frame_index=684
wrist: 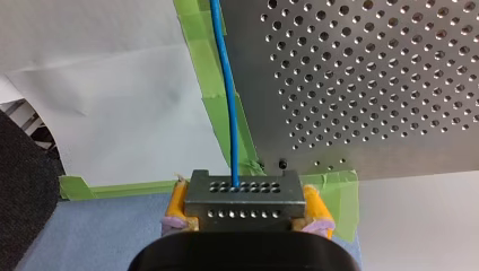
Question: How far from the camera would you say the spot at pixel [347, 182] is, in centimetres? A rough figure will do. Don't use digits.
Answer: forty-three centimetres

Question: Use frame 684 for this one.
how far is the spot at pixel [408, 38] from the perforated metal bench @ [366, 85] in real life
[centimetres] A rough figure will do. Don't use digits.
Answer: six centimetres

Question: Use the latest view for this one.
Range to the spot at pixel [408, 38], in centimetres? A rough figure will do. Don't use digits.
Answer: thirty-one centimetres

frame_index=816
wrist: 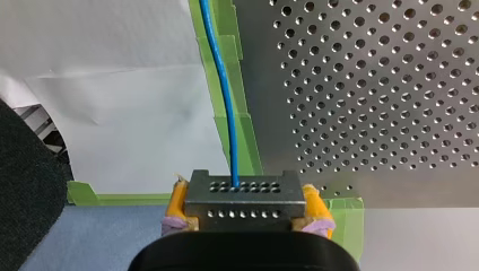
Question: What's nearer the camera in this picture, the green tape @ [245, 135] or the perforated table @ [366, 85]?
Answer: the perforated table

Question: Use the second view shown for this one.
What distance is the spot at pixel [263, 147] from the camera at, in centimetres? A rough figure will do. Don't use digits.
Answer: forty centimetres

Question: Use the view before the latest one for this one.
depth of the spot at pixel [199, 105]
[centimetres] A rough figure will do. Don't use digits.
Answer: thirty-nine centimetres

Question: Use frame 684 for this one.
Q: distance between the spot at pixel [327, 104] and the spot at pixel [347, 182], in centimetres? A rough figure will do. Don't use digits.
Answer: twelve centimetres

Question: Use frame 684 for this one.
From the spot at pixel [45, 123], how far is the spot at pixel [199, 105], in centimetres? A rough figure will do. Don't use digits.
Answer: twenty-five centimetres

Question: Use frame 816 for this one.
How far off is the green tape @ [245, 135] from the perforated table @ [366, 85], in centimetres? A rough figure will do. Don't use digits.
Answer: fourteen centimetres

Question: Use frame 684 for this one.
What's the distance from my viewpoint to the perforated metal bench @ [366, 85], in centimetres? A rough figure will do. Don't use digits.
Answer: thirty-four centimetres

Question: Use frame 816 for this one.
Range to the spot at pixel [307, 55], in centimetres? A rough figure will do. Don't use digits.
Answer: thirty-two centimetres

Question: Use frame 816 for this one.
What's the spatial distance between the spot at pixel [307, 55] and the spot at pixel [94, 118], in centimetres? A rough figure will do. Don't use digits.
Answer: thirty centimetres

